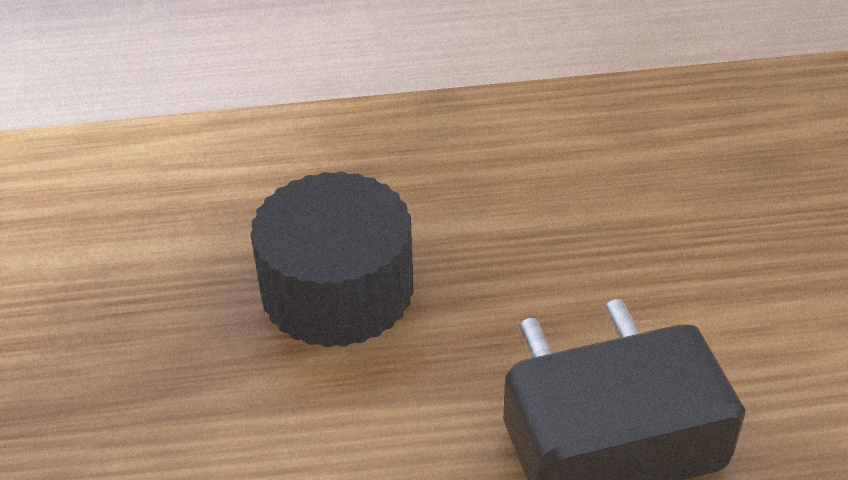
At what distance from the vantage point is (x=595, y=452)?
0.701 feet

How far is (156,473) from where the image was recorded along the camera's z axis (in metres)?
0.234

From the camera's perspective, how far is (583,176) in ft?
0.966

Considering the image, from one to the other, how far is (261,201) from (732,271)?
11.3cm

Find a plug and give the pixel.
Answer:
(621, 405)

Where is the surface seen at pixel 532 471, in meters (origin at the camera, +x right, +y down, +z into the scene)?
(0.020, 0.043, 0.221)

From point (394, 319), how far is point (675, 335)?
0.063m

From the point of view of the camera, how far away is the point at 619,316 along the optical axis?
0.803 ft

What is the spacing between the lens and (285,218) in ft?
0.842

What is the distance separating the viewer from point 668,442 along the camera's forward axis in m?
0.218

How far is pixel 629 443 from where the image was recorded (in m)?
0.215

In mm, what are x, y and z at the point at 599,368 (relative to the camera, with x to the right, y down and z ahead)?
(33, 24, 224)

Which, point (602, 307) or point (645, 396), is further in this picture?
point (602, 307)

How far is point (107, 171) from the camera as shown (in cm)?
29.9

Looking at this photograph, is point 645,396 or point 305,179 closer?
point 645,396

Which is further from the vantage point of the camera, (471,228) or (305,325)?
(471,228)

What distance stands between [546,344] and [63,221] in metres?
0.124
